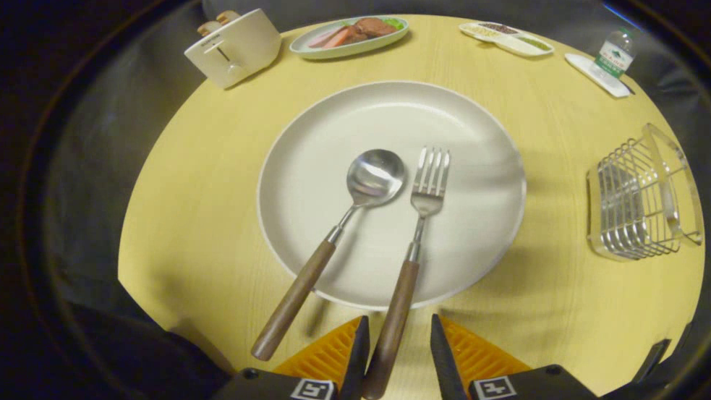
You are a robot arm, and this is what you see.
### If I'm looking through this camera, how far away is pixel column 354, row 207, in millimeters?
Maybe 184 mm.

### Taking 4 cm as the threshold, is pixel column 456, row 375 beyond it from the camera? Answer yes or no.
yes

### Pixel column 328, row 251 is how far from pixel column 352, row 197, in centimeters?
Straight line: 5 cm.

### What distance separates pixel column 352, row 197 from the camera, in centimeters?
19 cm.

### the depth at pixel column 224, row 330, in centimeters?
Looks like 18 cm.

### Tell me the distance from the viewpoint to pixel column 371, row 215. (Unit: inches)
The depth is 7 in.

